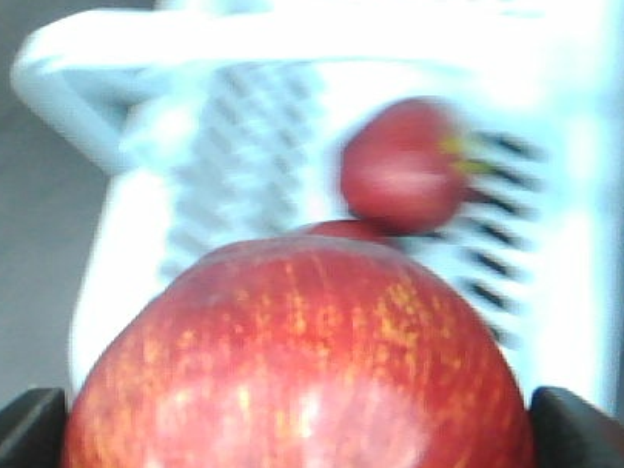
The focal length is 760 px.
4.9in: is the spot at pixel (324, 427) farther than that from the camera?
Nope.
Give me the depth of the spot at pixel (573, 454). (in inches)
4.1
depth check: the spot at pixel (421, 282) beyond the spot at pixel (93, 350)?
Nope.
